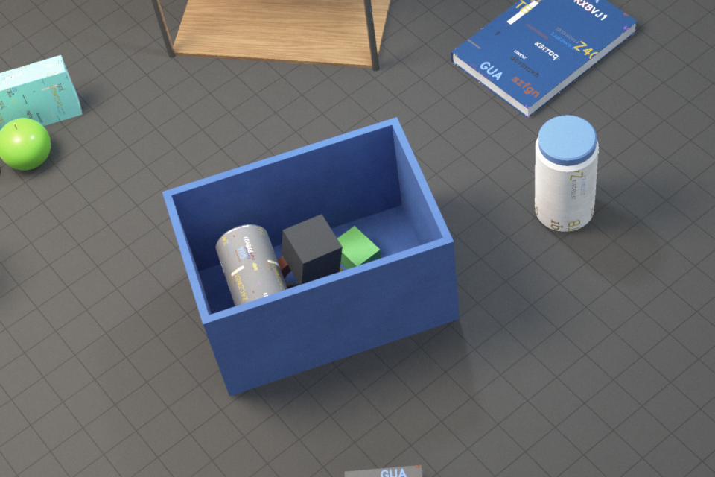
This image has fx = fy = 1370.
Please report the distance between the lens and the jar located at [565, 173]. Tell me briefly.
1.66 m from the camera.

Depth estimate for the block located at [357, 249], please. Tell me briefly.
Looks like 1.74 m.

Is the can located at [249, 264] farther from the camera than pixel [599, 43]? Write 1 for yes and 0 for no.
0

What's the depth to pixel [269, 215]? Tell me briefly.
Around 1.74 m.

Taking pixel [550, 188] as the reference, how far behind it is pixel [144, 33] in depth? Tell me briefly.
Just about 0.35 m.

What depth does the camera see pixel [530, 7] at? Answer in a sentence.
I'd estimate 1.97 m.

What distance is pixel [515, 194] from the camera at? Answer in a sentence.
That's 1.81 m.

